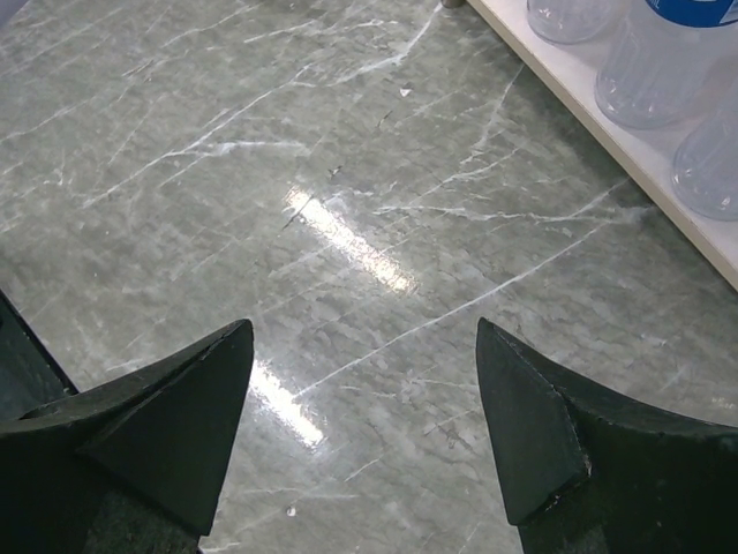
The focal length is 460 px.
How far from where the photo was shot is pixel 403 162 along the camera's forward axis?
0.418m

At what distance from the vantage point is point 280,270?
1.347ft

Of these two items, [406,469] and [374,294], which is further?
[374,294]

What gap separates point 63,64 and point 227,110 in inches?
9.54

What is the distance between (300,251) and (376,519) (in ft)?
0.753

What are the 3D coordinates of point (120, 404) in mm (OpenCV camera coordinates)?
(-45, 23, 79)

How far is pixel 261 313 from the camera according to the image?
403 millimetres

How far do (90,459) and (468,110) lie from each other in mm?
417

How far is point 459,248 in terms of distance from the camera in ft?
1.268

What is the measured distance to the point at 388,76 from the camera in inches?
17.60

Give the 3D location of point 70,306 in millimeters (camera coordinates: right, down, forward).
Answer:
(-302, 31, 442)

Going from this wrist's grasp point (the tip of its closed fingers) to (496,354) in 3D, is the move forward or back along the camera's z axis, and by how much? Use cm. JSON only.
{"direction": "back", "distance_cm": 2.7}

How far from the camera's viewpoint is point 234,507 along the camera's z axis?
1.187 feet

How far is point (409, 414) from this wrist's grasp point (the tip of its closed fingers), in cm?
22.9

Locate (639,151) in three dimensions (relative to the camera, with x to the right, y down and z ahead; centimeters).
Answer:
(18.3, -8.6, 31.5)

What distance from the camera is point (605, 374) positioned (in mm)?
339

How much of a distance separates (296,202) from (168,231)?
0.133 meters

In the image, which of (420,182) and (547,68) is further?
(420,182)

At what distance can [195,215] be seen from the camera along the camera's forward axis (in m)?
0.444

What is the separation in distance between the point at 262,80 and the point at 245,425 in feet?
1.130

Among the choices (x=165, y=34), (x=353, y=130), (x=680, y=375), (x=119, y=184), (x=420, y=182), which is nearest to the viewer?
(x=680, y=375)

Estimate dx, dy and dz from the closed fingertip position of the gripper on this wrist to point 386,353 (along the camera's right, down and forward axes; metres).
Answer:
(0.013, 0.046, 0.224)

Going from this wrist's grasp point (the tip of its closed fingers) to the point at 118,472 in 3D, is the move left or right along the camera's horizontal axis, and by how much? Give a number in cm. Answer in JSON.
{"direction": "left", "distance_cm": 3.8}

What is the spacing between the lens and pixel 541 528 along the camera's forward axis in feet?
0.288

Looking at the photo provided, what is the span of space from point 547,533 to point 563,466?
1.9 centimetres

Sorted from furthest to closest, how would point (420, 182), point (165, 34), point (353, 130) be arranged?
1. point (165, 34)
2. point (353, 130)
3. point (420, 182)
